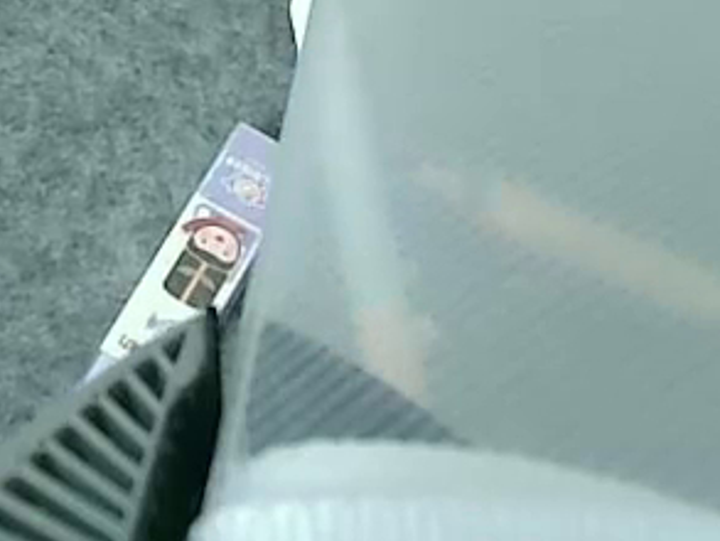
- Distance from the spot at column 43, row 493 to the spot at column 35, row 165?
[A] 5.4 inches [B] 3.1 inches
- [A] 5.4 inches
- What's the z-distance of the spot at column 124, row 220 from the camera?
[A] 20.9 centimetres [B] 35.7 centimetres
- [A] 20.9 centimetres
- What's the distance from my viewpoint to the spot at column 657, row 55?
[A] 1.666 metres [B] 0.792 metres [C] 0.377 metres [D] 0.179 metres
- [D] 0.179 metres
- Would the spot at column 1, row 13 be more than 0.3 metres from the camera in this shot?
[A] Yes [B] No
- [B] No
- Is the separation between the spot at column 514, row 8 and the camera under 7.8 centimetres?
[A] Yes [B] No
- [B] No
